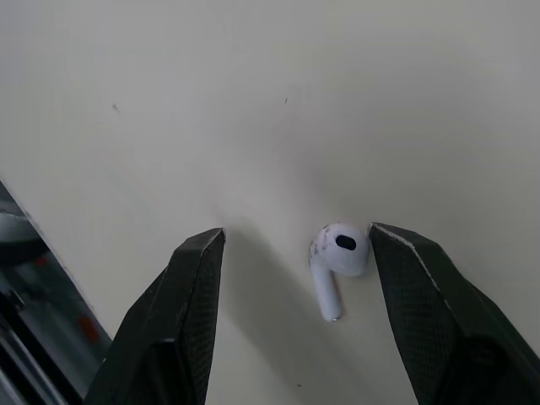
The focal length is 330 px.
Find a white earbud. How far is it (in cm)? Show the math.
Position in the image: (340, 248)
Endpoints: (311, 271), (364, 271)
Size in the image = 364 - 311 = 53 px
Real size ≈ 1.6 cm
Distance from the camera = focal length · real size / size in the image = 330 · 1.6 / 53 = 10.0 cm
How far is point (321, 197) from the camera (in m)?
0.10
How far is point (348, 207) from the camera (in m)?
0.10
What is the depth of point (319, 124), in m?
0.10
